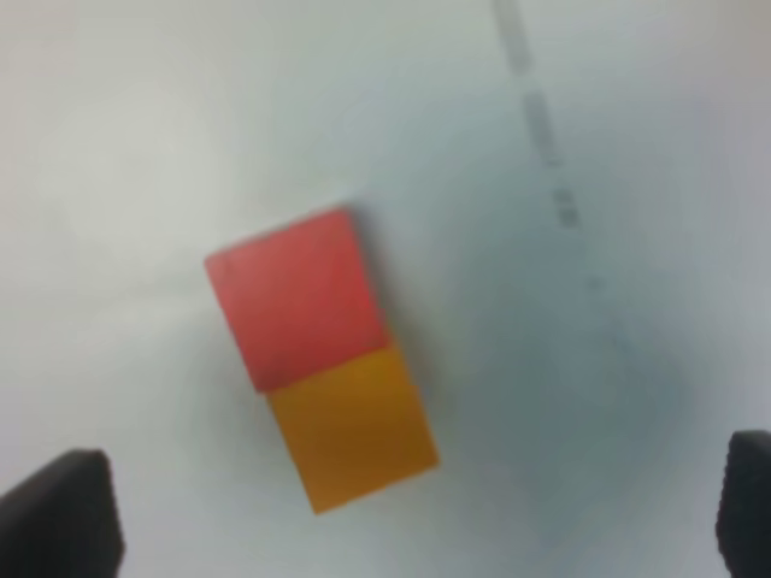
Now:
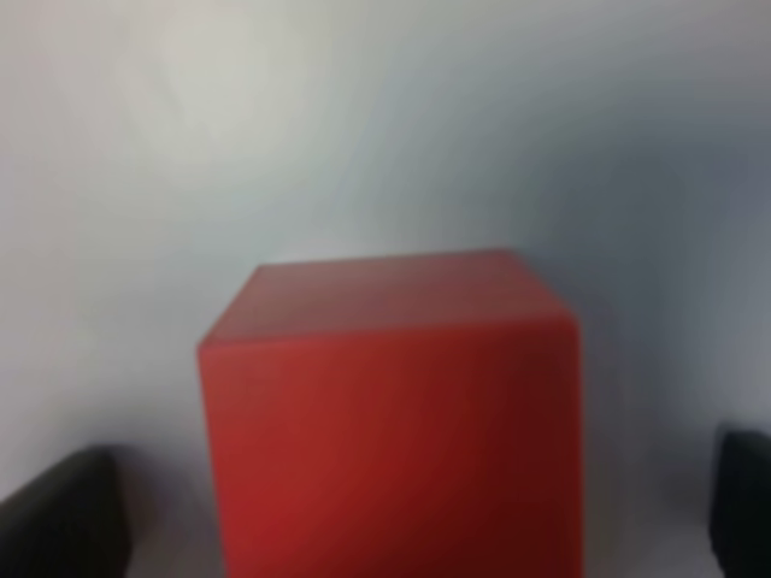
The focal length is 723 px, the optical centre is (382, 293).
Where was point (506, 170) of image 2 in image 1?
[310, 164]
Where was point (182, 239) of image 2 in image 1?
[167, 240]
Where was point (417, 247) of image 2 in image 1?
[280, 213]
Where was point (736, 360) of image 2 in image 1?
[453, 224]
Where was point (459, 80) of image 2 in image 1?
[274, 129]
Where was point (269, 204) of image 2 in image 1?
[203, 212]
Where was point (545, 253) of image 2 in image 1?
[342, 198]
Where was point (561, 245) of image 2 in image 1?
[349, 192]
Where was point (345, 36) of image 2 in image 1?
[215, 125]
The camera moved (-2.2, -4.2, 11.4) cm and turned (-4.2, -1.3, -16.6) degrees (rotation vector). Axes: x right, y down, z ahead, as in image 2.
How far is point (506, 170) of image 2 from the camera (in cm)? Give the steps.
Same point in image 1: (310, 164)
Lens distortion: small
Corrected for the turn = (310, 164) rotated by (4.2, 1.3, 16.6) degrees = (373, 96)
Shift in x = 373 - 506 = -133 px
Pixels from centre = 373 - 382 = -9 px
Depth = (focal length * move right - pixels from centre * move ahead) / shift = (723 * (-2.2) - (-9) * 11.4) / (-133) = (-1590.6 - (-102.6)) / (-133) = -1488 / (-133) = 11.2 cm
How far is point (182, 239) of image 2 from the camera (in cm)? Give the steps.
Same point in image 1: (167, 240)
Lens distortion: small
Corrected for the turn = (167, 240) rotated by (4.2, 1.3, 16.6) degrees = (214, 130)
Shift in y = 130 - 239 = -109 px
Pixels from centre = 130 - 293 = -163 px
Depth = (focal length * move down - pixels from centre * move ahead) / shift = (723 * (-4.2) - (-163) * 11.4) / (-109) = (-3036.6 - (-1858.2)) / (-109) = -1178.4 / (-109) = 10.8 cm
